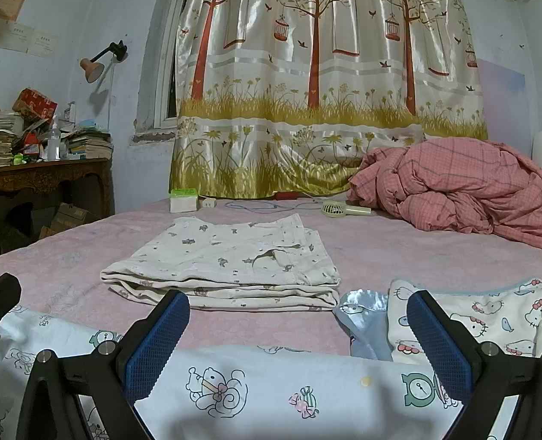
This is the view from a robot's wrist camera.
Q1. Any idea how far the point at x=458, y=305 is from the point at x=208, y=193 in cm?
A1. Roughly 92.7 centimeters in a straight line.

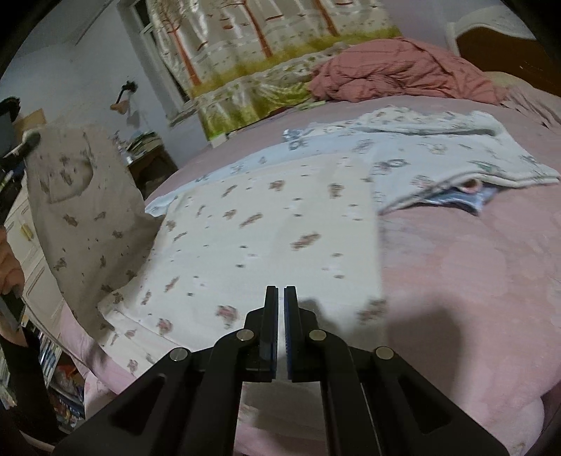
Q2. Any idea how far the point at x=394, y=242 is from the point at x=267, y=375 in cm?
A2. Roughly 14.9 centimeters in a straight line.

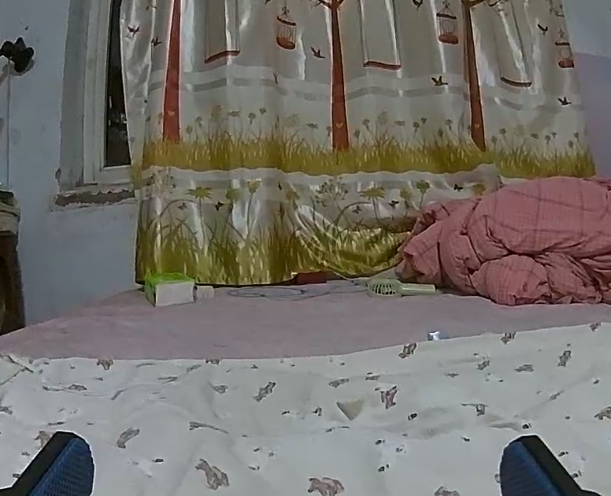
Q3. Any idea how far the point at x=409, y=183 is from the point at x=592, y=253 in cm?
A3. Roughly 56.7 centimeters in a straight line.

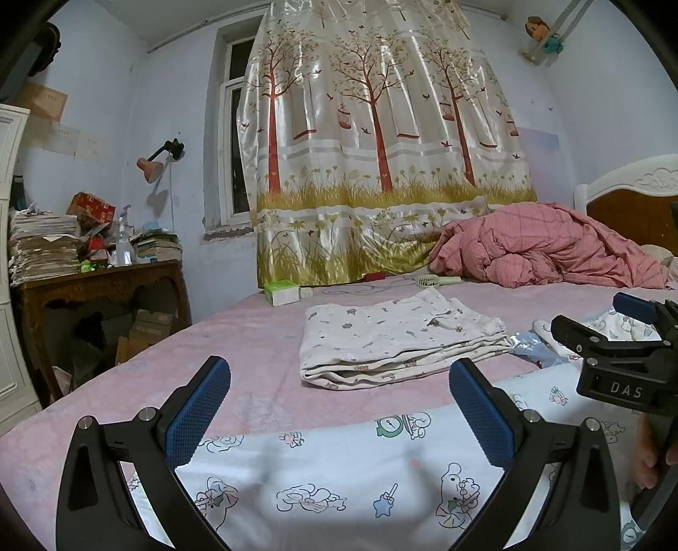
Q4. Any idea how far the point at x=444, y=106 is from the point at x=211, y=199 in cm?
A4. Roughly 128.1 centimeters in a straight line.

